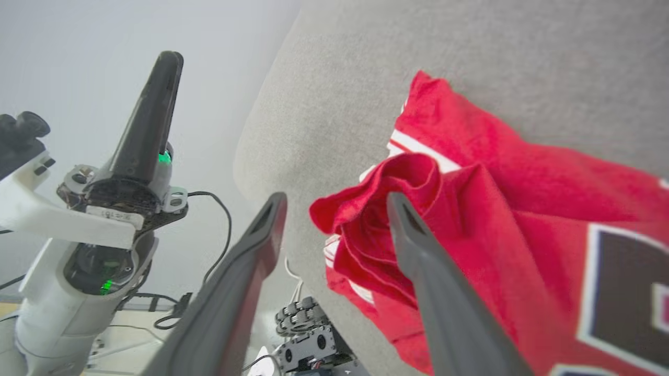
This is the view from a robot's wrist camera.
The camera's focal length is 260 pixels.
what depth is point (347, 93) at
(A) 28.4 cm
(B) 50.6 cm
A
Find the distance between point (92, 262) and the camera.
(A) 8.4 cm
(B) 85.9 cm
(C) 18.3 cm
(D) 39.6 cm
C
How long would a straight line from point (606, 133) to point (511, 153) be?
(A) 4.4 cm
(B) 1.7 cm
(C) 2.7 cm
A
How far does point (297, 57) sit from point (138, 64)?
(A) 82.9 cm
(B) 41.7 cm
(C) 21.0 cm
B
